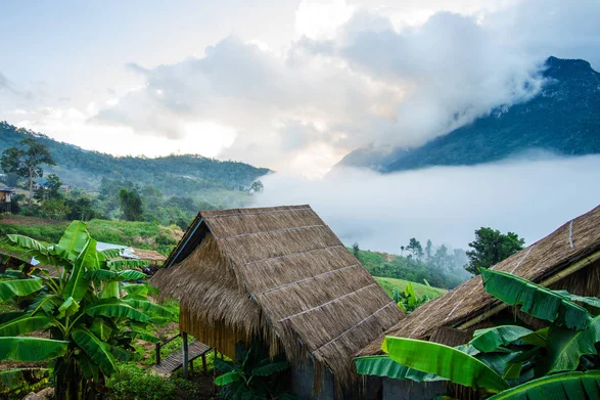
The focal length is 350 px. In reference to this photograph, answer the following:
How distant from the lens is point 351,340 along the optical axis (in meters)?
5.95

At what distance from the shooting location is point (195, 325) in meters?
7.58

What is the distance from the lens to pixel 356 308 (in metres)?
6.88

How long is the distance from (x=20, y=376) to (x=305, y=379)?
5.02 metres

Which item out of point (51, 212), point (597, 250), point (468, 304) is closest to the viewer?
point (597, 250)

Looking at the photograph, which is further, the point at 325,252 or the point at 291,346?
the point at 325,252

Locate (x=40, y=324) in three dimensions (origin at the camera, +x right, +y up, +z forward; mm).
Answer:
(-3396, -1634, 4597)

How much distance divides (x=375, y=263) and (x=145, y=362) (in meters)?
35.8

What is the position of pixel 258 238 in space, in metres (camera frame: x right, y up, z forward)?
(-0.84, -0.79, 7.03)

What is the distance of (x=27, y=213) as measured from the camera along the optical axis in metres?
30.8

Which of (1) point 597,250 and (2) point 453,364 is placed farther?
(1) point 597,250

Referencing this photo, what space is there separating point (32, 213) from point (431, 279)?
133 ft

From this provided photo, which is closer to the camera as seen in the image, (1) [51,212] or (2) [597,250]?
(2) [597,250]

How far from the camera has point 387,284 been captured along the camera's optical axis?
2586 centimetres

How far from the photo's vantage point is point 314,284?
6777 mm

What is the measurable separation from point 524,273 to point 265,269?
409 centimetres

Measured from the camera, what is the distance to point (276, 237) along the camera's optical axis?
741cm

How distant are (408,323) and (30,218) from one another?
34.3 metres

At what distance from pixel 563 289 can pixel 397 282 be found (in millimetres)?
26696

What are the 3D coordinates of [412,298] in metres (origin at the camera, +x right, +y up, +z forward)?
(3.24, -2.83, 10.03)

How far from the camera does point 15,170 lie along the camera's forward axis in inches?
1397

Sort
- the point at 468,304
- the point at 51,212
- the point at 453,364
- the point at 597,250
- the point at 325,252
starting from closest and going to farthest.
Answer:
the point at 453,364, the point at 597,250, the point at 468,304, the point at 325,252, the point at 51,212

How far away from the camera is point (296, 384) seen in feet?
19.8
